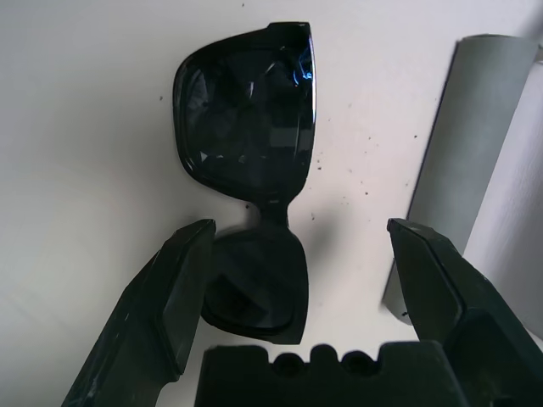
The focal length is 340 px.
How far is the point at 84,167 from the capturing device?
0.430 ft

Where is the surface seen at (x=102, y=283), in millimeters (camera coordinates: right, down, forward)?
(-75, 36, 153)

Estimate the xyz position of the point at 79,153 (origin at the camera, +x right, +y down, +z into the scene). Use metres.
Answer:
(-0.072, -0.020, 0.128)

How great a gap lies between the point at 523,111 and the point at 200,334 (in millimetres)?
232

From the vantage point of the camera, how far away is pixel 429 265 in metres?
0.09

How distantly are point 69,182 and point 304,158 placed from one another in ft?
0.31

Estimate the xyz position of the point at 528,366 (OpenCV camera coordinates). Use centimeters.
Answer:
(4.9, 3.0, 6.2)

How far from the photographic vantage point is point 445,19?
16.1cm

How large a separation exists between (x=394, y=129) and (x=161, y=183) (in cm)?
12.1

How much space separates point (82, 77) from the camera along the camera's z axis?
119 mm

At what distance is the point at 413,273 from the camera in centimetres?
10.4

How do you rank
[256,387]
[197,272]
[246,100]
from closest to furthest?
1. [256,387]
2. [197,272]
3. [246,100]

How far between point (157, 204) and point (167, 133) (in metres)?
0.03

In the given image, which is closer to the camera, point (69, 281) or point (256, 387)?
point (256, 387)

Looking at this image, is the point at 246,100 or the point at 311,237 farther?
the point at 311,237

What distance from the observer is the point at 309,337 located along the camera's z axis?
0.21 metres

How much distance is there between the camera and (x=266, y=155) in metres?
0.14

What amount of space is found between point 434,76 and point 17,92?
18.5cm

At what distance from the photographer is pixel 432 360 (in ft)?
0.20

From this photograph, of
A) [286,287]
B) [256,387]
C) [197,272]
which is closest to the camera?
[256,387]

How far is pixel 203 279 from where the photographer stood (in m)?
0.11

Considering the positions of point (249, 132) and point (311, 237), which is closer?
point (249, 132)

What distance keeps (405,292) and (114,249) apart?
0.12 m
